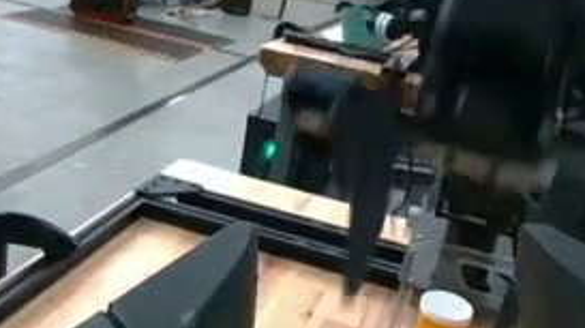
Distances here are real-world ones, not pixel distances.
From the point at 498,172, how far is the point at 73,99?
3887 millimetres

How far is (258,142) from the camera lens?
2428 millimetres

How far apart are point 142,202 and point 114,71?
388.1cm

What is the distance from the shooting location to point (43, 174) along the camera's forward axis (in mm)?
3020

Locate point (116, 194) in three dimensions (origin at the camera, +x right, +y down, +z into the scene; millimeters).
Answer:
(-725, 122, 2946)

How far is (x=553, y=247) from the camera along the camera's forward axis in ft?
0.31

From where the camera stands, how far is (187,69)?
4.83 metres

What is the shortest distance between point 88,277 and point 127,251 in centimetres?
6.5

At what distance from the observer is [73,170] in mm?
3108

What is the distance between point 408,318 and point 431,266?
67 mm

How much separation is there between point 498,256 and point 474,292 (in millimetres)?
43

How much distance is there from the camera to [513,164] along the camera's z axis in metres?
0.29

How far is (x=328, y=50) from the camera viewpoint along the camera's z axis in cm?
196.0

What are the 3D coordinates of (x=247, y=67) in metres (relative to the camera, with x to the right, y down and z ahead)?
(-0.321, -0.709, 5.097)

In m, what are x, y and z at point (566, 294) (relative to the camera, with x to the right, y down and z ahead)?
(0.035, 0.017, 0.087)

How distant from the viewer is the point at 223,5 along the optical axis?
19.679ft

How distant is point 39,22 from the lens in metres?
5.35

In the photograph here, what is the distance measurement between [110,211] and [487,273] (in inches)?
16.31
